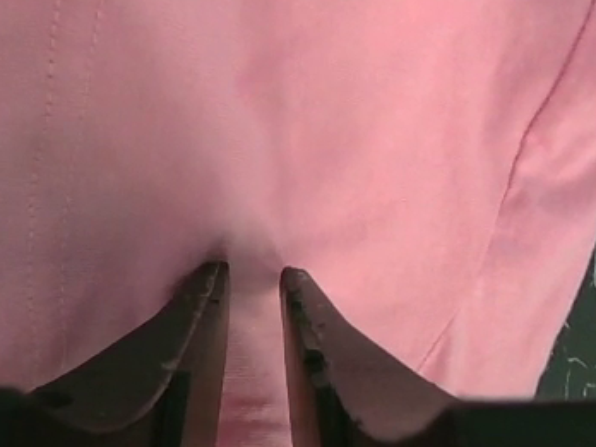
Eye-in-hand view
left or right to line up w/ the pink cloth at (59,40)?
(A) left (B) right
(A) left
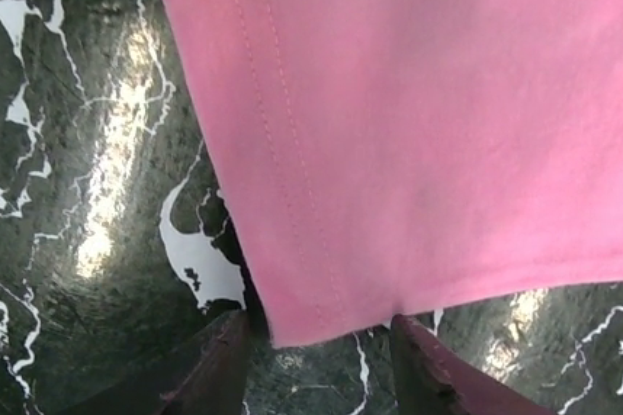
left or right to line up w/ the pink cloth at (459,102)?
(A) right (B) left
(A) right
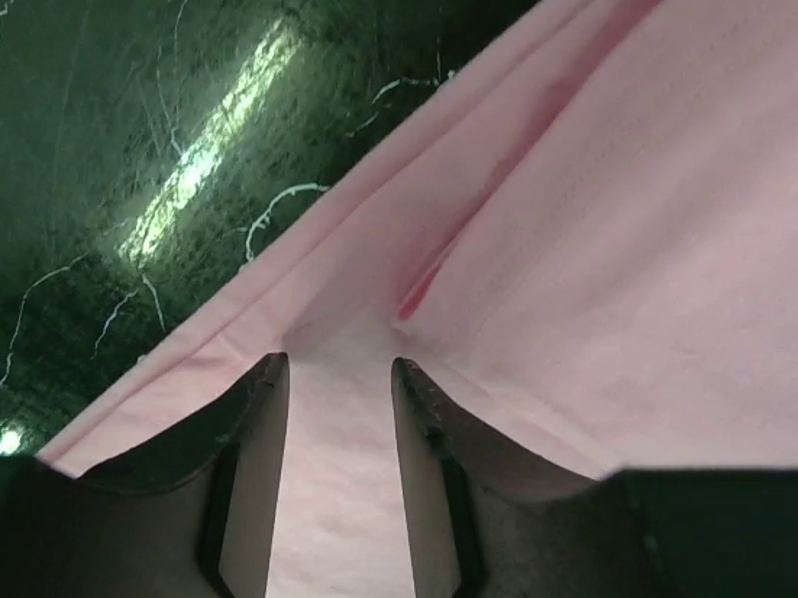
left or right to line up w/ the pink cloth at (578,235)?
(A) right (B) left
(A) right
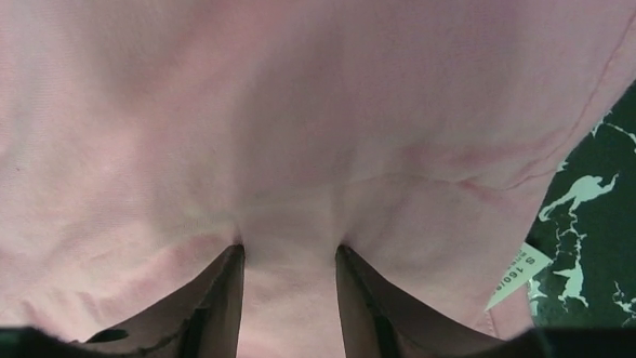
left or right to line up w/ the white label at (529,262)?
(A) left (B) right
(B) right
